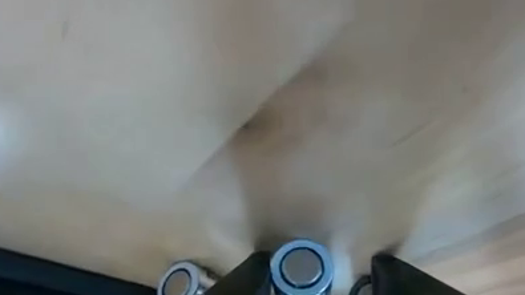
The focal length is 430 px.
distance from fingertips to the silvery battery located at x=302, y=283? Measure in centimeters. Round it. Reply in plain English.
The straight-line distance between the gripper tips and the silvery battery located at x=302, y=283 is 1 centimetre.
